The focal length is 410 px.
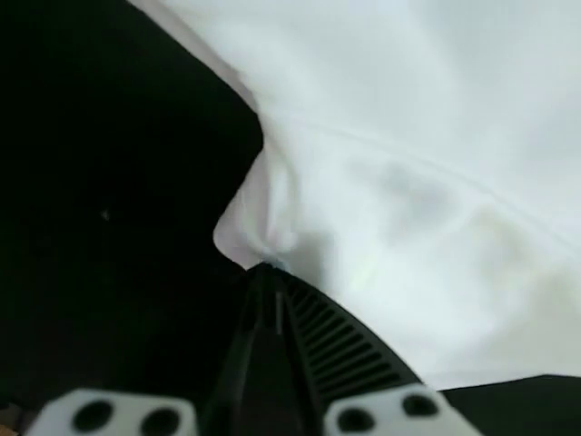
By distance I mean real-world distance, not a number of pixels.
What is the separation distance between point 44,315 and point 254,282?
116 mm

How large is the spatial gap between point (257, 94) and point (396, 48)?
0.117ft

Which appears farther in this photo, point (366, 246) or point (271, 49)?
point (366, 246)

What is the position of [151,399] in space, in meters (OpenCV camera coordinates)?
(-0.024, 0.034, 0.075)

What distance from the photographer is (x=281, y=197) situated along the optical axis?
0.399 feet

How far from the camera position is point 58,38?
0.109 m

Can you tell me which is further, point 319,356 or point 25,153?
point 25,153

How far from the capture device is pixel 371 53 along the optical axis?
0.099 meters

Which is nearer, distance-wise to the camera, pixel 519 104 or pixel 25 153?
pixel 519 104

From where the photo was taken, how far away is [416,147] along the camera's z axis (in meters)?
0.113

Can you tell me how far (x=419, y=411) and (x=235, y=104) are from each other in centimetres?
8.4

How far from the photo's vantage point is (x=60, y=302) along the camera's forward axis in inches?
6.82

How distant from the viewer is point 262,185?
122mm

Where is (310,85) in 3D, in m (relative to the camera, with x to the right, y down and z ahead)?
(0.006, -0.032, 0.105)

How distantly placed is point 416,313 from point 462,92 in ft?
0.249

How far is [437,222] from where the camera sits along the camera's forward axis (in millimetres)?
124

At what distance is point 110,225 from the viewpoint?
0.145 m
